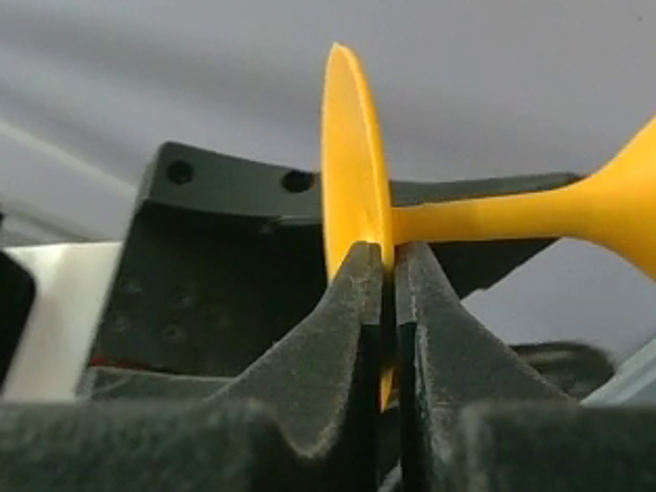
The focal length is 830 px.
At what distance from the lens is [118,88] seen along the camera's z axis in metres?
0.646

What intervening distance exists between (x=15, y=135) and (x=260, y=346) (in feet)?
1.790

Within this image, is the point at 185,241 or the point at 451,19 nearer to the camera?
the point at 185,241

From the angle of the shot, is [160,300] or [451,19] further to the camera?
[451,19]

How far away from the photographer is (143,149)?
0.689 meters

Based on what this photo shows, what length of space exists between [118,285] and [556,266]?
52.8 cm

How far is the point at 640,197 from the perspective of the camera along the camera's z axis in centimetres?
15.6

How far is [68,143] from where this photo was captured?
0.698m

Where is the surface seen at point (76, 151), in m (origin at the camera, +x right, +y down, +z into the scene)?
(-0.210, -0.080, 0.704)

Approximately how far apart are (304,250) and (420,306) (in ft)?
0.418

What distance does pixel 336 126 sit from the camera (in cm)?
17.3

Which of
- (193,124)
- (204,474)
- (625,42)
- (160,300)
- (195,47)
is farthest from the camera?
(193,124)

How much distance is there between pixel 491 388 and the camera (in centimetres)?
8.2

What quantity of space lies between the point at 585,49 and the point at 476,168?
0.138m

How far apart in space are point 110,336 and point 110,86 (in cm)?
47.3

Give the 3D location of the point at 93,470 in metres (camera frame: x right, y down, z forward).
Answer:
(-0.009, 0.009, 0.035)

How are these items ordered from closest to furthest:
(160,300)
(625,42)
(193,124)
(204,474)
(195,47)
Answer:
(204,474)
(160,300)
(625,42)
(195,47)
(193,124)

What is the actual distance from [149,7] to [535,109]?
11.31 inches

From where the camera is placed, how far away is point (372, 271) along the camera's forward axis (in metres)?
0.125

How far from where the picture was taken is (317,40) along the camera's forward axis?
1.901 ft

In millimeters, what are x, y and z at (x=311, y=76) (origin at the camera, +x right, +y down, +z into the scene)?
(-12, -126, 605)

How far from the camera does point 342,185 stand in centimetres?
17.7

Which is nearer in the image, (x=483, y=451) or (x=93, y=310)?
(x=483, y=451)
